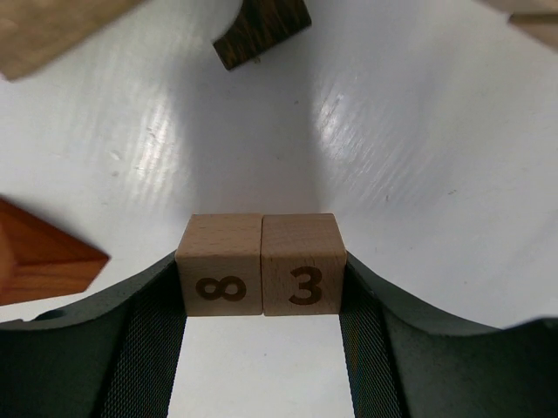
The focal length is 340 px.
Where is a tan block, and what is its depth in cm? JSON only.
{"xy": [302, 248], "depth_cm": 12.0}
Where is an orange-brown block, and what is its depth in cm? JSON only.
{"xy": [45, 263], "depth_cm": 14.5}
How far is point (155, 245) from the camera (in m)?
0.169
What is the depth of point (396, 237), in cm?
17.8
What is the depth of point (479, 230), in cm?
18.0
